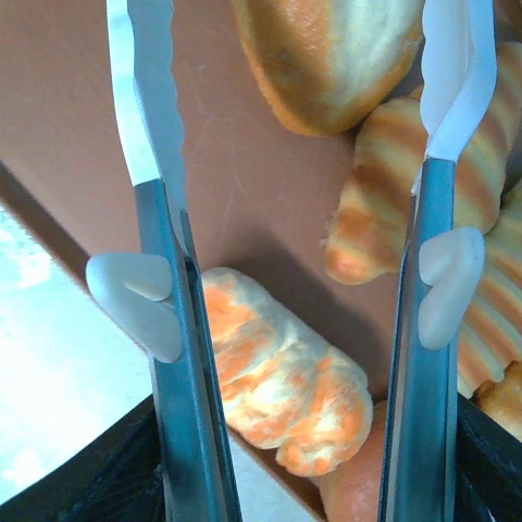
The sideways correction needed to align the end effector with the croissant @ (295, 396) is 0.3 centimeters to the left.
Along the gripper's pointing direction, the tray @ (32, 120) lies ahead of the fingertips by 13.2 centimeters.
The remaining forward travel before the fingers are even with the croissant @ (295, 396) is 6.9 centimeters.
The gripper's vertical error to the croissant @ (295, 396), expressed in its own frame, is 6.8 centimeters down.
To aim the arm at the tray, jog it 12.7 centimeters to the left and 3.9 centimeters up.
